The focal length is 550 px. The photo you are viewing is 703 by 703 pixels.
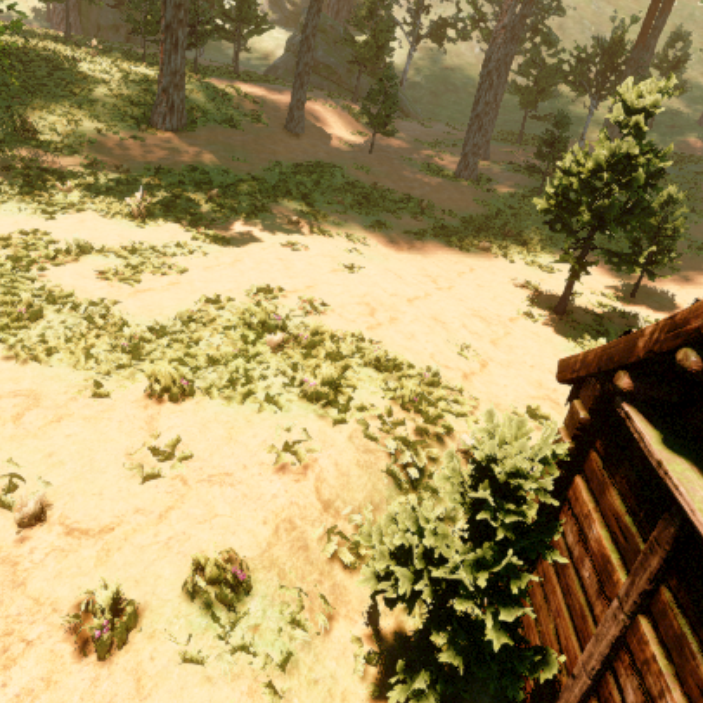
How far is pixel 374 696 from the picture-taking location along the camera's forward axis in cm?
614

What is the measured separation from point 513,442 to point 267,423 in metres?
4.27

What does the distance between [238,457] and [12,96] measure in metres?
18.3

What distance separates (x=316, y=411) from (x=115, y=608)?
140 inches

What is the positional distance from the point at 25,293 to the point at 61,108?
13156 mm

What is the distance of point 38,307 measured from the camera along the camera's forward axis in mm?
9584

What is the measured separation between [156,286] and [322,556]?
6927 millimetres

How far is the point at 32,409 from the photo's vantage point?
302 inches

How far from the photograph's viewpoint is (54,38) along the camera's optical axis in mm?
25188

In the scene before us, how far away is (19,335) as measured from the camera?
901 centimetres

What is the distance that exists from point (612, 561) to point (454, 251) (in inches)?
565

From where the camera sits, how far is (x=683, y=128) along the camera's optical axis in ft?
119

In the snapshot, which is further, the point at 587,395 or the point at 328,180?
the point at 328,180

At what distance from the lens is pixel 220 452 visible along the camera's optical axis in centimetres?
750

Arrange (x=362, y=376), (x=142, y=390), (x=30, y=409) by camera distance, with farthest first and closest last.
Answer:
(x=362, y=376), (x=142, y=390), (x=30, y=409)

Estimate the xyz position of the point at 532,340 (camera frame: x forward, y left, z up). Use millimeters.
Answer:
(13209, -4352, 305)

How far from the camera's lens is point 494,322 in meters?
13.4

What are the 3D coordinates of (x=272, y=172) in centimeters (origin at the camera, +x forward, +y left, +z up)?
(1981, 285, 657)

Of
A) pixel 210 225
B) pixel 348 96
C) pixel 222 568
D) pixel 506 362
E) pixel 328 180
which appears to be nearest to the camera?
pixel 222 568

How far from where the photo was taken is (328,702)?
5939 millimetres

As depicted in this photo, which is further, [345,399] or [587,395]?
[345,399]

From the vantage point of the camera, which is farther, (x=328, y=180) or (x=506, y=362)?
(x=328, y=180)

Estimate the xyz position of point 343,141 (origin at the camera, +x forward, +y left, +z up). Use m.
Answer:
(25.03, 0.34, 9.79)
